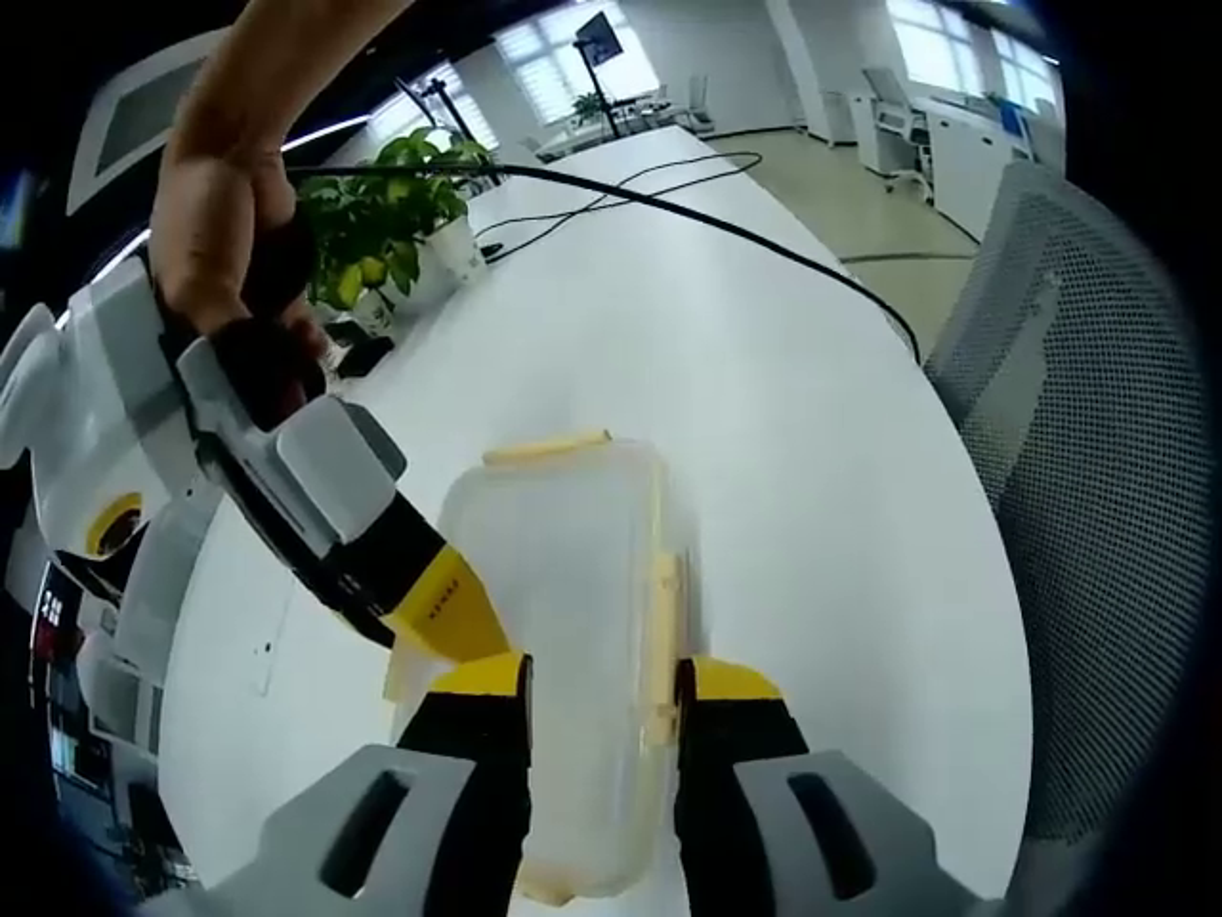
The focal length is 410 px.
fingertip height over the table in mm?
The tool tip's height over the table is 69 millimetres.
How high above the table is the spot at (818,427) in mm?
Relative to the table, the height of the spot at (818,427) is 0 millimetres.
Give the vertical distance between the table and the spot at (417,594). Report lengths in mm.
Relative to the table, the height of the spot at (417,594) is 124 millimetres.
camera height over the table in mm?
The lens's height over the table is 190 millimetres.
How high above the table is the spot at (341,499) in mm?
The spot at (341,499) is 154 millimetres above the table.
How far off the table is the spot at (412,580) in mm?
Measured up from the table, the spot at (412,580) is at 127 millimetres.
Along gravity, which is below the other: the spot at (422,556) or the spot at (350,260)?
Of the spot at (422,556) and the spot at (350,260), the spot at (422,556) is lower.
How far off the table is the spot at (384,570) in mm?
The spot at (384,570) is 133 millimetres above the table.
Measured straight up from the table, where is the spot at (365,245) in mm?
The spot at (365,245) is 162 millimetres above the table.
